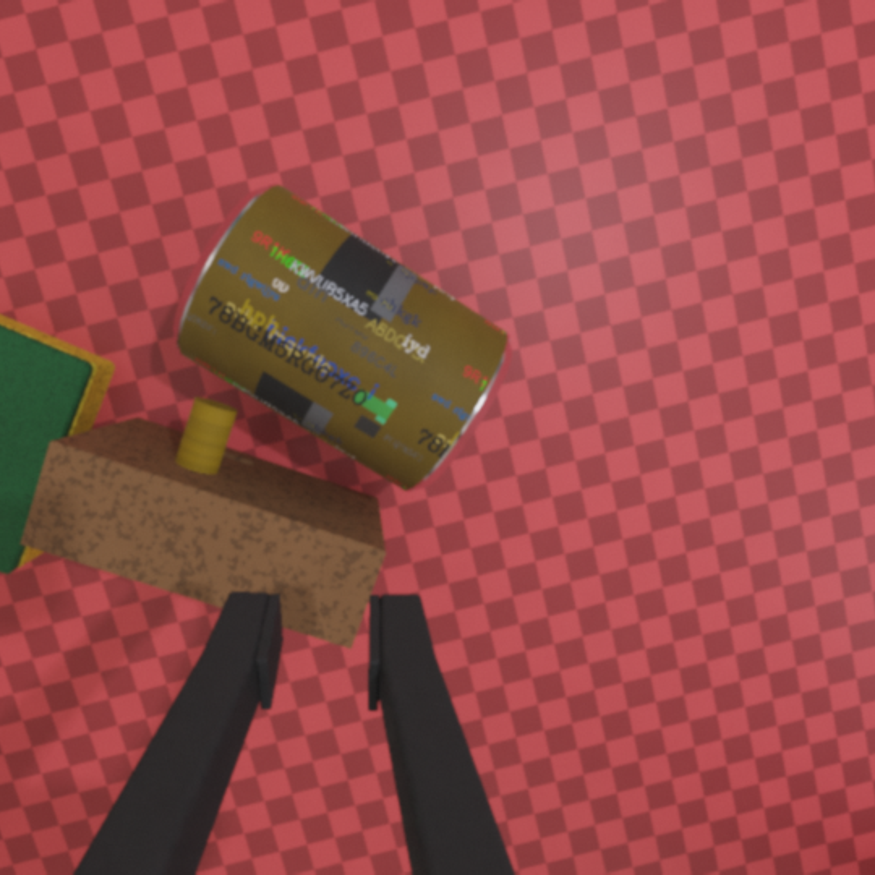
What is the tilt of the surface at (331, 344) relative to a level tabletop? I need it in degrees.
4 degrees
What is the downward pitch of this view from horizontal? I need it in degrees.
80 degrees
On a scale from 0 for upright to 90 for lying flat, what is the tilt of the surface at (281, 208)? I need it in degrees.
41 degrees
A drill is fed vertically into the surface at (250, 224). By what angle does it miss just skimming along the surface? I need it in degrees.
64 degrees
